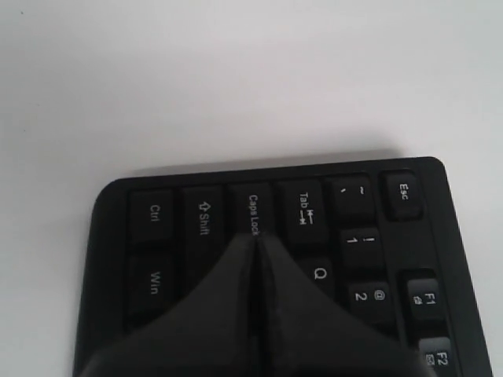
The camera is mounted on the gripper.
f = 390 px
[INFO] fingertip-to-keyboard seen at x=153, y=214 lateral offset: 3.7 cm to the left.
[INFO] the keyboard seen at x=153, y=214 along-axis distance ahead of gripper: 2.7 cm.
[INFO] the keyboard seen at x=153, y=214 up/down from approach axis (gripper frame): 1.0 cm up.
